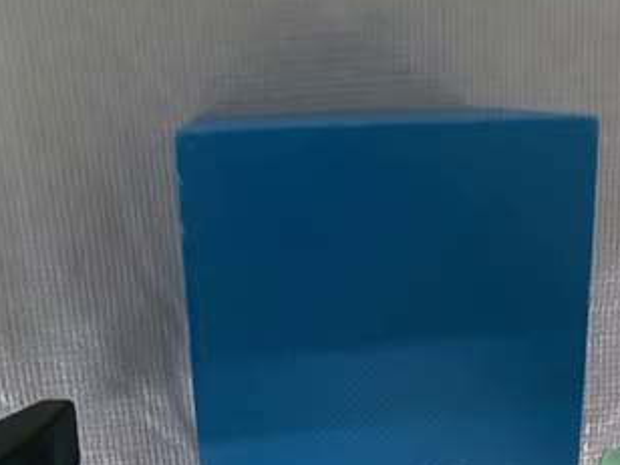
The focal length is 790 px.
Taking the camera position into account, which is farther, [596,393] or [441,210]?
[596,393]

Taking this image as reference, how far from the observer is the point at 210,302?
75 millimetres

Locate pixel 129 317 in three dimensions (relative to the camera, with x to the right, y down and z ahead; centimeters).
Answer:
(-2.7, 1.3, 11.6)

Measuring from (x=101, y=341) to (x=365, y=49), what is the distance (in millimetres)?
57

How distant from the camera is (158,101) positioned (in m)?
0.111

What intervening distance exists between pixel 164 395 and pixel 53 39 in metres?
0.054

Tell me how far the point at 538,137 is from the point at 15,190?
7.3 cm

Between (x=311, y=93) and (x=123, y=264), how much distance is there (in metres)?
0.036

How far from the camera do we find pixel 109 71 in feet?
0.361

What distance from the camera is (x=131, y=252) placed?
115mm

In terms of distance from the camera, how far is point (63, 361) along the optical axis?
116 mm

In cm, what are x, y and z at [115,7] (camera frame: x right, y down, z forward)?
(-2.6, -3.0, 10.9)

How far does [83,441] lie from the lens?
119 mm

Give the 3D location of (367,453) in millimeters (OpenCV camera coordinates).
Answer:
(6, 23, 79)

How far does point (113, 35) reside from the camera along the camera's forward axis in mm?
109

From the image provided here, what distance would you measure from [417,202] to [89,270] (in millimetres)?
58

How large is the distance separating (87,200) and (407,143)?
56 mm

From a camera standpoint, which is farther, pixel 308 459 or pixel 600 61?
pixel 600 61

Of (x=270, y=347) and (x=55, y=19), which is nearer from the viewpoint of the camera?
(x=270, y=347)

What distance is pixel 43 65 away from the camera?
109 millimetres

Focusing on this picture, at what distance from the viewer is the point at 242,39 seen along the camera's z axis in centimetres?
11.1
